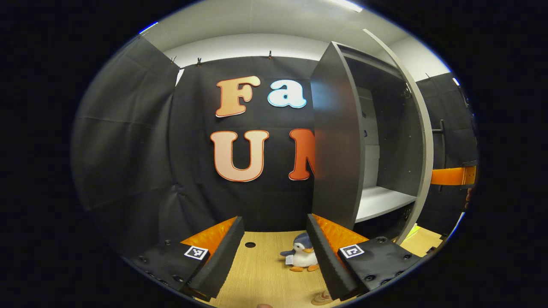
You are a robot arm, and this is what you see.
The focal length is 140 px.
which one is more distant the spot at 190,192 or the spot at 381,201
Farther: the spot at 190,192
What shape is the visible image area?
Roughly round
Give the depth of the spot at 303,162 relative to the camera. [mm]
It's 721 millimeters away.
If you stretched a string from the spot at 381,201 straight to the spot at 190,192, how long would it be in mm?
Straight line: 973 millimeters.
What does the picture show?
A fisheye view past two gripper fingers shows a small penguin toy on a wooden surface, an open grey cabinet, and large letters on a black curtain.
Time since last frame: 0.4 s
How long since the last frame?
It has been 0.4 s since the last frame.
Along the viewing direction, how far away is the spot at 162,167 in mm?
About 564 millimeters from the camera.
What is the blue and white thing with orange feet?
A toy penguin
